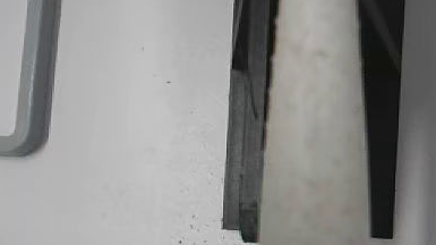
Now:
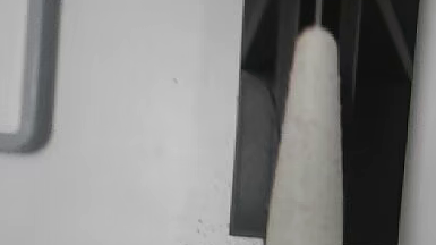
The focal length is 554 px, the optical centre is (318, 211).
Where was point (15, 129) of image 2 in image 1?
[10, 133]
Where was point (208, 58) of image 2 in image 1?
[197, 56]
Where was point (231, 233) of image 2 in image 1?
[224, 227]
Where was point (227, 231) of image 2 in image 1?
[220, 226]
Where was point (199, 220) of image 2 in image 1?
[192, 216]
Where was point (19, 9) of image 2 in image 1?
[14, 17]
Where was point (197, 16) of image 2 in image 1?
[185, 17]
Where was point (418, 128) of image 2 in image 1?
[406, 117]
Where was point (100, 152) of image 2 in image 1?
[93, 152]
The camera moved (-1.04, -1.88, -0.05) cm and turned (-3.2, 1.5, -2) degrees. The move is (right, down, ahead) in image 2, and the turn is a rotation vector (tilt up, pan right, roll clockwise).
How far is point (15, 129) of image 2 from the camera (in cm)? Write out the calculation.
Same point in image 1: (10, 133)
Lens distortion: small
Without the rotation = (10, 133) rotated by (3.2, -1.5, 2) degrees = (-9, 88)
Disparity in y = 88 − 129 = -41 px
Pixels from centre = 88 − 211 = -123 px
Depth = (focal length × move down − pixels from centre × move ahead) / disparity = (554 × (-1.88) − (-123) × (-0.05)) / (-41) = (-1041.52 − 6.15) / (-41) = -1047.67 / (-41) = 25.6 cm
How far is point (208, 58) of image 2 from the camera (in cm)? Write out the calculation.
Same point in image 1: (197, 56)
Lens distortion: small
Without the rotation = (197, 56) rotated by (3.2, -1.5, 2) degrees = (186, 17)
Disparity in y = 17 − 58 = -41 px
Pixels from centre = 17 − 211 = -194 px
Depth = (focal length × move down − pixels from centre × move ahead) / disparity = (554 × (-1.88) − (-194) × (-0.05)) / (-41) = (-1041.52 − 9.7) / (-41) = -1051.22 / (-41) = 25.6 cm
